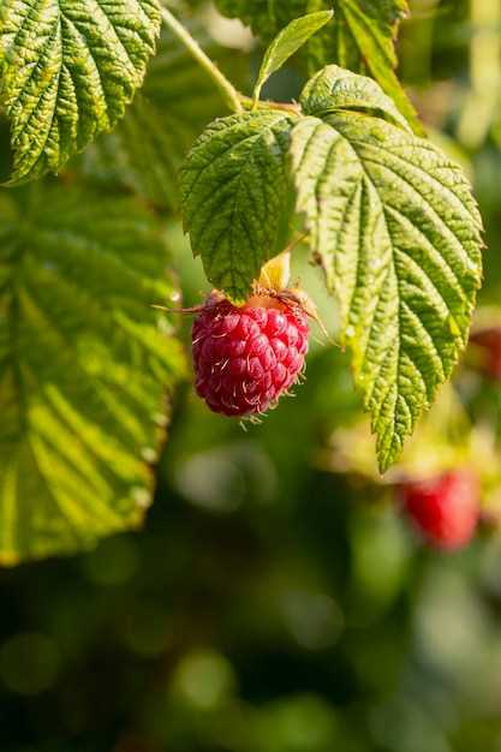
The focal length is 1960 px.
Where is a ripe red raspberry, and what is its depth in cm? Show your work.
Location: (248, 353)
Endpoints: (207, 403), (288, 304)
Size in the image = √((288 − 207)² + (403 − 304)²) = 128 px
Real size ≈ 2.2 cm
Depth = focal length × real size / size in the image = 1960 × 2.2 / 128 = 33.7 cm
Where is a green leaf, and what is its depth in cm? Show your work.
Location: (388, 256)
Endpoints: (345, 72), (395, 458)
Size in the image = √((395 − 345)² + (458 − 72)²) = 389 px
Real size ≈ 6.0 cm
Depth = focal length × real size / size in the image = 1960 × 6.0 / 389 = 30.2 cm
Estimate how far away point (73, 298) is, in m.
0.415
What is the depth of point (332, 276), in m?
0.293
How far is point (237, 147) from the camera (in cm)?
29.7
